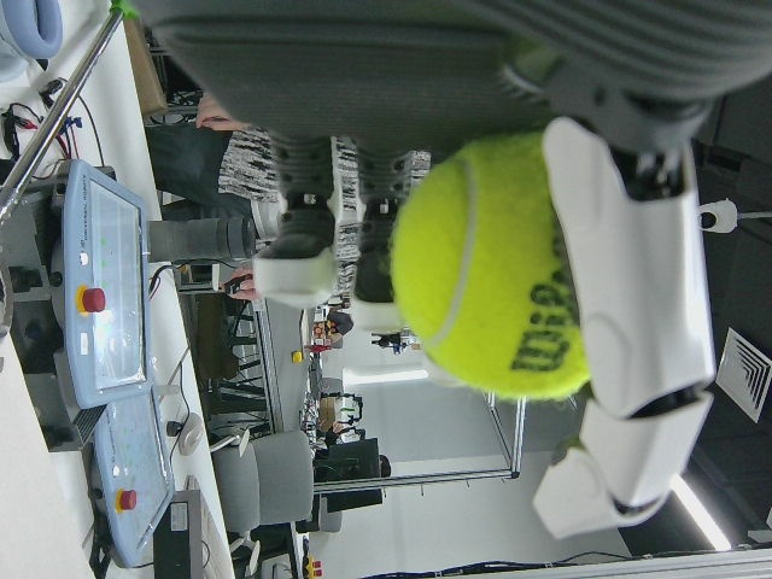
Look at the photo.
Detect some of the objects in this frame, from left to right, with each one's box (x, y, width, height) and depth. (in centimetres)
metal rod: [0, 10, 124, 217]; 58.4 cm
blue control panel: [63, 160, 88, 248]; 73.0 cm
blue control panel: [94, 393, 81, 174]; 90.6 cm
gray office chair: [212, 431, 102, 144]; 257.8 cm

